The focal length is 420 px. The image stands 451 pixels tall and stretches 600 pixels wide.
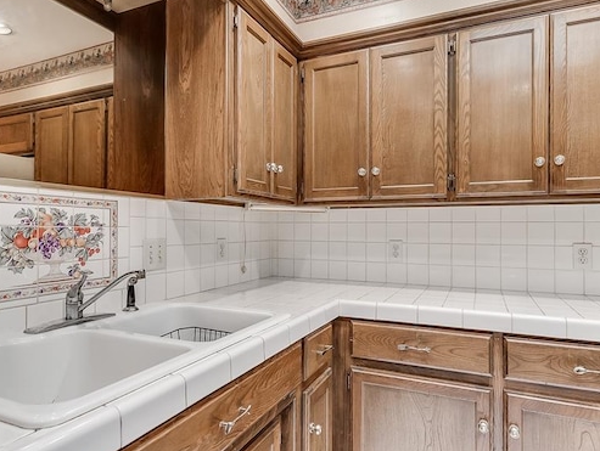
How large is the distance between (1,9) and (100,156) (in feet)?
1.59

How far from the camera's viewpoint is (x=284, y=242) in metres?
2.48

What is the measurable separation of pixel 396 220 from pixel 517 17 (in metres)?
1.05

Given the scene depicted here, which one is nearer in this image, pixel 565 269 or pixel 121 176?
pixel 121 176

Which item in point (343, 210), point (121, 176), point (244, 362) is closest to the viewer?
point (244, 362)

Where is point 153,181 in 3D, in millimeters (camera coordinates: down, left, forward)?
(-176, 581, 1656)

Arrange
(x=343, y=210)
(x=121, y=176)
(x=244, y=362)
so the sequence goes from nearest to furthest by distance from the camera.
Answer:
1. (x=244, y=362)
2. (x=121, y=176)
3. (x=343, y=210)

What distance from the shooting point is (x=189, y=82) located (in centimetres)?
162

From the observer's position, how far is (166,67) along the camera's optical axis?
1.67 m

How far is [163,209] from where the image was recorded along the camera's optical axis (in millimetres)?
1668

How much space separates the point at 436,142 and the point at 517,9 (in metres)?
0.62

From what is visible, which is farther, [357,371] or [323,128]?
[323,128]

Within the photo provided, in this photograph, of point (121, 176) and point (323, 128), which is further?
point (323, 128)

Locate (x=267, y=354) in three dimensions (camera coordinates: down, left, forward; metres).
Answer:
(0.35, 0.09, 1.15)

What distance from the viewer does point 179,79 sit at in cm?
164

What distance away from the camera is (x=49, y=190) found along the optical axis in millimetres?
1240

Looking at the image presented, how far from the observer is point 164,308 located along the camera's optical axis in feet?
4.96

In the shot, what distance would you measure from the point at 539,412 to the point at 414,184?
973 mm

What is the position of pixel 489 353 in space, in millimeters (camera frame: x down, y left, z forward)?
(450, -671, 1507)

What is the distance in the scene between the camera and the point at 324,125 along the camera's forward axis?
2.06 meters

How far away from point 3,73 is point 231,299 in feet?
3.50

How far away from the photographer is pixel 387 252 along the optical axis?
7.30ft

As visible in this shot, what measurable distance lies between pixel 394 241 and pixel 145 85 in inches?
55.2
